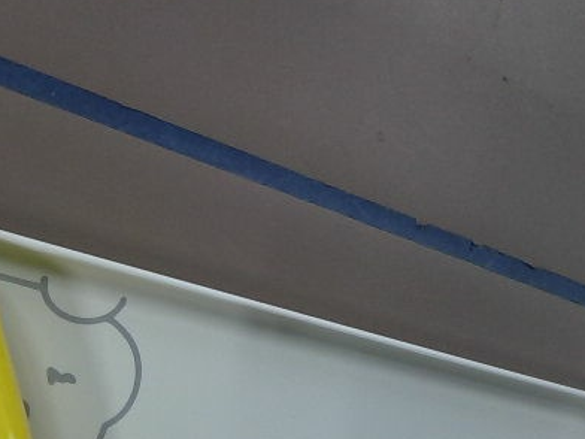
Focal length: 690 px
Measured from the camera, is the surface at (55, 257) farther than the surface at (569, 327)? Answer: no
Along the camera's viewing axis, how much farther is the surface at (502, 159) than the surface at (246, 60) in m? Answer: Estimated 0.051 m.
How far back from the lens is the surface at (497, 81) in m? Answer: I'd estimate 0.324 m.
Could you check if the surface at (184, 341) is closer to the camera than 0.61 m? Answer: yes
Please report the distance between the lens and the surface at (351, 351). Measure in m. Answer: 0.288 m.
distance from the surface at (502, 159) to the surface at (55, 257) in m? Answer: The distance is about 0.202 m.
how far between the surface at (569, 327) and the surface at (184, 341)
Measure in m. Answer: My estimate is 0.189 m.
